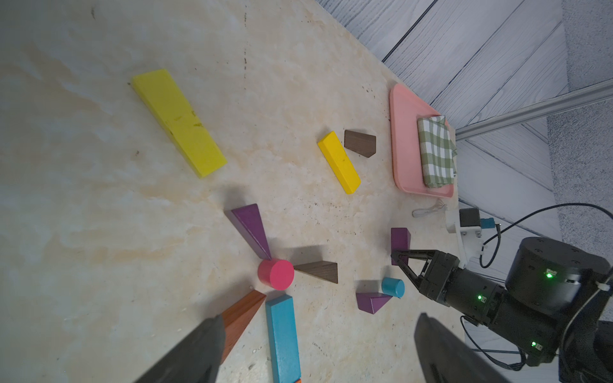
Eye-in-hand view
For a person facing the camera, which one is on their left, the pink cylinder near <275, 270> or the long yellow bar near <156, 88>?
A) the long yellow bar B) the pink cylinder

B

If the image were wrongly displayed as its mirror image, which way would one look from the pink cylinder near <275, 270> to find the long yellow bar, left or right?
A) right B) left

A

